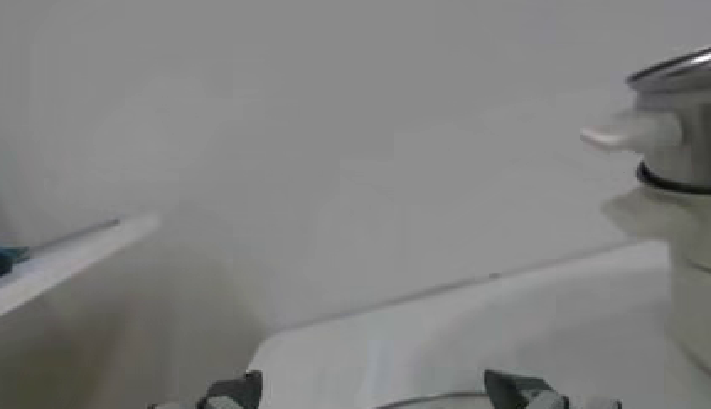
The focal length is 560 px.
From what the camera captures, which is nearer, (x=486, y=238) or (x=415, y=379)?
(x=415, y=379)

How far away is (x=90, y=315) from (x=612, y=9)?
798mm

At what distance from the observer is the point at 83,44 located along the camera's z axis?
2.404ft

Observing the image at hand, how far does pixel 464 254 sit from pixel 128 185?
0.462 meters

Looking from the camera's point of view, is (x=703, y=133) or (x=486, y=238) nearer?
(x=703, y=133)

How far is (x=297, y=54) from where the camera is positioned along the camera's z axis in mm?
705

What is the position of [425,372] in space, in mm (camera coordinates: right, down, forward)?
(67, 161, 520)

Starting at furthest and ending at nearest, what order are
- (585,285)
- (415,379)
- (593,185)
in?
(593,185) → (585,285) → (415,379)

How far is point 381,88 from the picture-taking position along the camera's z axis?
27.58 inches

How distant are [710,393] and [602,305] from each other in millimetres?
185

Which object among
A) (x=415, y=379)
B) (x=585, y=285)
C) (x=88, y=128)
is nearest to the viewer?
(x=415, y=379)

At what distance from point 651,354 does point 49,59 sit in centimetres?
77.9

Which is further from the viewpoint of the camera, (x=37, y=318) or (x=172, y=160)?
(x=37, y=318)

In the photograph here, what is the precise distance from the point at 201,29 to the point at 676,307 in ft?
1.992

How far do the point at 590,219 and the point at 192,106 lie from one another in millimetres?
528

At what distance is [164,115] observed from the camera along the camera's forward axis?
28.93 inches

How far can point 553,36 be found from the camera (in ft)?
2.200

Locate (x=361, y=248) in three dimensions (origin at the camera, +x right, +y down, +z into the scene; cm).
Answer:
(0.7, 5.9, 73.5)

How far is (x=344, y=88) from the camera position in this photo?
705 millimetres

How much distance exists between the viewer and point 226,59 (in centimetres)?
71.5

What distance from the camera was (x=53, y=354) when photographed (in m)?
0.809

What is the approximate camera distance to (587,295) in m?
0.591

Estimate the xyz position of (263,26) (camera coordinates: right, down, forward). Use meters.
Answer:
(-0.114, -0.220, 0.704)
